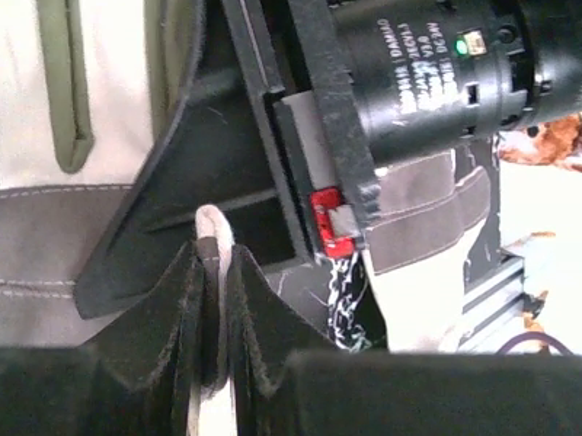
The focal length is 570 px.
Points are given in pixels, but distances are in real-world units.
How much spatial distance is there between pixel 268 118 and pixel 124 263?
0.222 ft

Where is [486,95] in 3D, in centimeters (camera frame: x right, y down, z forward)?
(5.9, -3.7, 17.9)

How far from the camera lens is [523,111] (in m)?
0.188

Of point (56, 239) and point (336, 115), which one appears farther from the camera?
point (56, 239)

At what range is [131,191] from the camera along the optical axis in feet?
0.578

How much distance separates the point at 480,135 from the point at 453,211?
29.2 centimetres

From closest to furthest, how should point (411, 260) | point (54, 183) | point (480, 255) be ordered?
point (54, 183)
point (411, 260)
point (480, 255)

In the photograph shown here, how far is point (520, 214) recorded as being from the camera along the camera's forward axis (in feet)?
2.221

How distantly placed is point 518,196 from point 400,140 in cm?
53.9

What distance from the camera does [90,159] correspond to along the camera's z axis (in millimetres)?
191

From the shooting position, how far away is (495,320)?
64.2cm

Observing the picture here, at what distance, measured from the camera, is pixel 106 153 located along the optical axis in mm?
193

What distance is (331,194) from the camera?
16.5 cm

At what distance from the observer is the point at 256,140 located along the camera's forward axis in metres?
0.172

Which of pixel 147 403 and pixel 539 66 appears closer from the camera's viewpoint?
pixel 147 403

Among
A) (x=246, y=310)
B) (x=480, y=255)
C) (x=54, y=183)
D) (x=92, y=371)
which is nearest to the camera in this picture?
(x=92, y=371)

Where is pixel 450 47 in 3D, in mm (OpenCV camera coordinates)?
(47, -51, 172)

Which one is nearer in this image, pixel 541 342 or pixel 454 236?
pixel 454 236

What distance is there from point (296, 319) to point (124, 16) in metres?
0.137

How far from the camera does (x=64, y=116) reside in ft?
0.615

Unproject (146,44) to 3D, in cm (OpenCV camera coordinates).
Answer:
(-5.0, -6.0, 18.9)

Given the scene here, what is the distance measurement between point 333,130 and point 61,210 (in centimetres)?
9.9

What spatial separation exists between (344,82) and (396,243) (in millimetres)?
290
